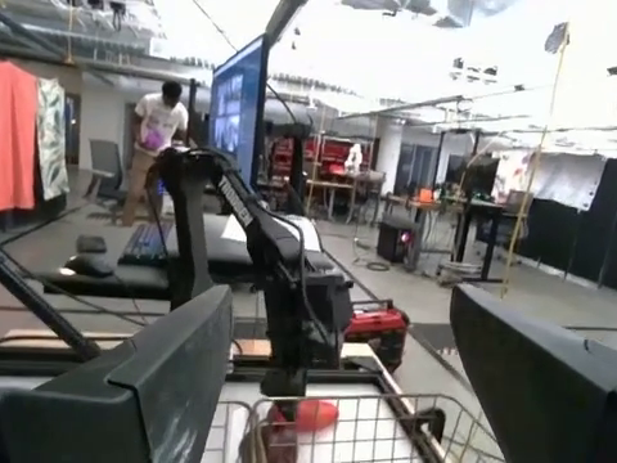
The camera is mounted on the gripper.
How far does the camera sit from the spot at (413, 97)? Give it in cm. 554.5 cm, roughly.
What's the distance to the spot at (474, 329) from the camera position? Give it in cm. It's about 9.3 cm away.
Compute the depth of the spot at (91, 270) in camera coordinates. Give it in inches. 44.9 in or so.
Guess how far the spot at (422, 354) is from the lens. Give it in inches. Roughly 132.2 in.
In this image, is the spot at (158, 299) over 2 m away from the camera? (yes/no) no
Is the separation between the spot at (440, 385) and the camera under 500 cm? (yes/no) yes
